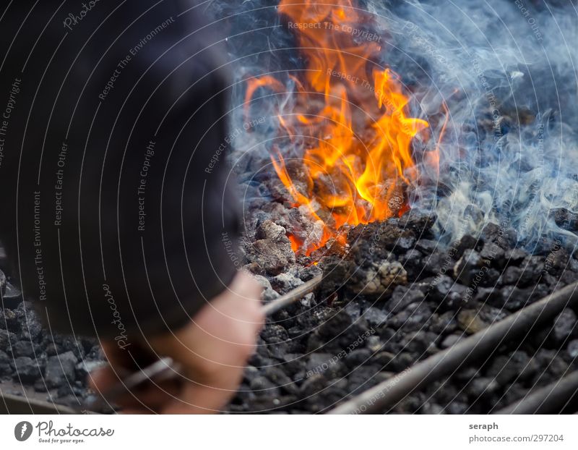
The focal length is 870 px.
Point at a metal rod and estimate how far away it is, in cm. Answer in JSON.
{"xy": [173, 367], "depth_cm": 83.8}
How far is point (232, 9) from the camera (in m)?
0.943
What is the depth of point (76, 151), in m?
0.805
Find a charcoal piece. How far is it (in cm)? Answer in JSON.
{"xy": [376, 241], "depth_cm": 87.9}
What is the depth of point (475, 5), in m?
0.912
